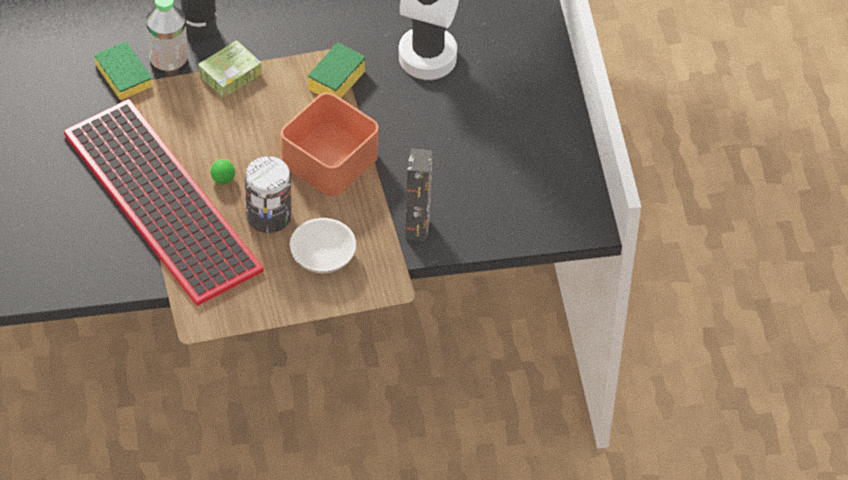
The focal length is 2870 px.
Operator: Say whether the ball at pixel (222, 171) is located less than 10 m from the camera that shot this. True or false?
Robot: True
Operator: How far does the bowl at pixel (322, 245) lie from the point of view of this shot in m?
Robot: 4.79
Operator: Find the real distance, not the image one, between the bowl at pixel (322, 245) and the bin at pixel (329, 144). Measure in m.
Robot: 0.22
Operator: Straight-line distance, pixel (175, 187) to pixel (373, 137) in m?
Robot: 0.34
